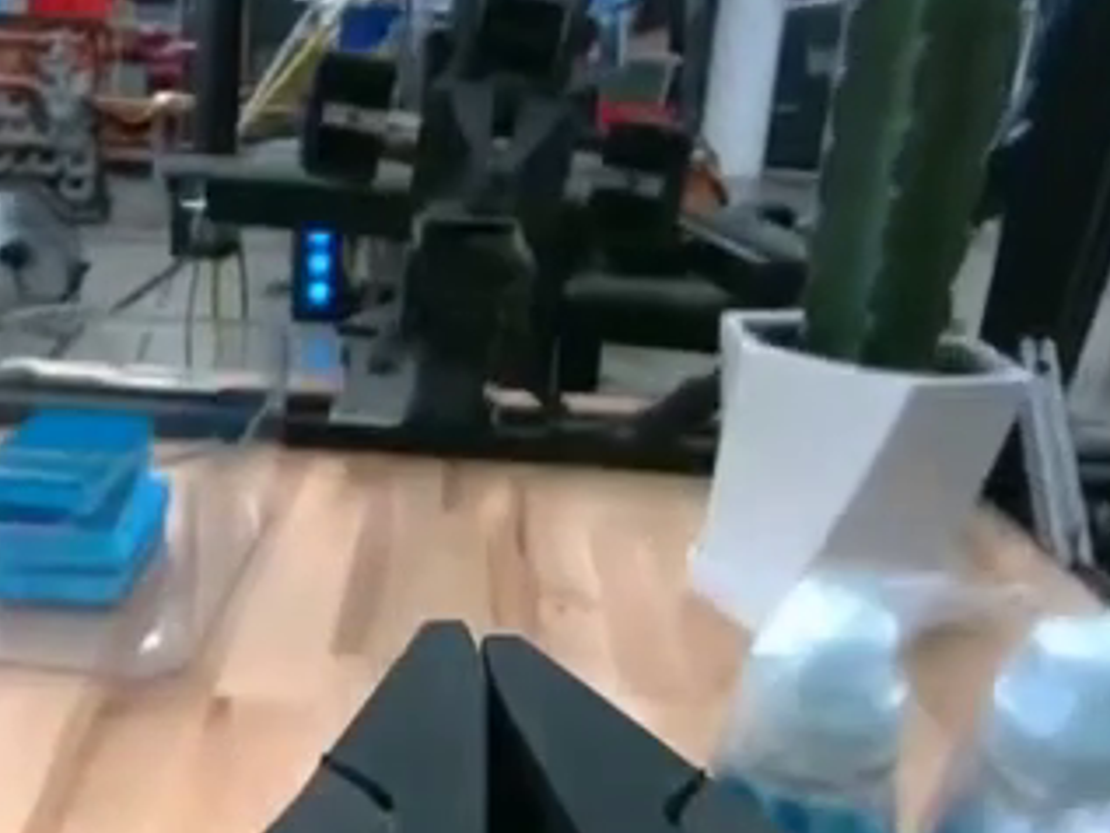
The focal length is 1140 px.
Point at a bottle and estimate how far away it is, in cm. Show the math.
Pixel: (810, 747)
Edges: (728, 727), (896, 737)
Size in pixels = √((896 - 728)² + (737 - 727)²) = 168 px
True size ≈ 3.2 cm
Distance from the camera = focal length × true size / size in pixels = 1140 × 3.2 / 168 = 21.7 cm
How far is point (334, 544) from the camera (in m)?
0.598
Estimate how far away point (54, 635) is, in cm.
49.4
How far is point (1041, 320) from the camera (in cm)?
72.8
